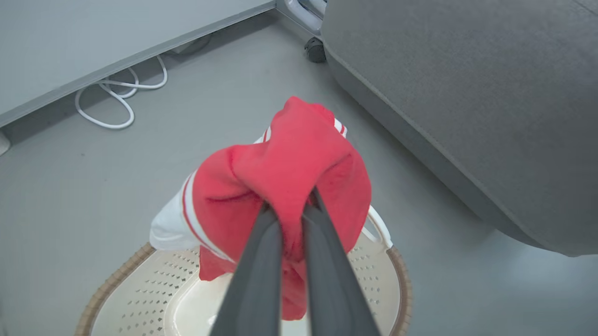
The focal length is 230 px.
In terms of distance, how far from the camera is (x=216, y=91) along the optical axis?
52.4 cm

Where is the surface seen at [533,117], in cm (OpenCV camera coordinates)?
(26.1, -4.8, 24.4)

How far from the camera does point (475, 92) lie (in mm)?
280

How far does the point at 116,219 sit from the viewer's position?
378mm

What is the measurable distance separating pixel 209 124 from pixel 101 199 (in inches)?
9.19

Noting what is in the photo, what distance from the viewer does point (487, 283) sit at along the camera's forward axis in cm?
38.9

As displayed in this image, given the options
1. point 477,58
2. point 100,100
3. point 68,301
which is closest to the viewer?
point 477,58

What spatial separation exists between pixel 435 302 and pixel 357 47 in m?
0.447

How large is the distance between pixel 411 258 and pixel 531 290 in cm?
23.0

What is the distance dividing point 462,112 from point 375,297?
263 millimetres

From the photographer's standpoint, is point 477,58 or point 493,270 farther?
point 493,270

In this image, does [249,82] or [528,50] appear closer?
[528,50]

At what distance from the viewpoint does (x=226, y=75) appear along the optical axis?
54.8 centimetres

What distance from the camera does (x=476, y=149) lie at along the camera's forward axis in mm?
313

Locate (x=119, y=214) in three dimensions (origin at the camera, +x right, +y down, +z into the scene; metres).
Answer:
(-0.310, 0.093, 0.383)

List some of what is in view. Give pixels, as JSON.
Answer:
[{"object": "clothing", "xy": [289, 163]}]

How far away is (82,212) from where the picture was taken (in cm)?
37.6

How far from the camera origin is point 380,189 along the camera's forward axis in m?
0.460
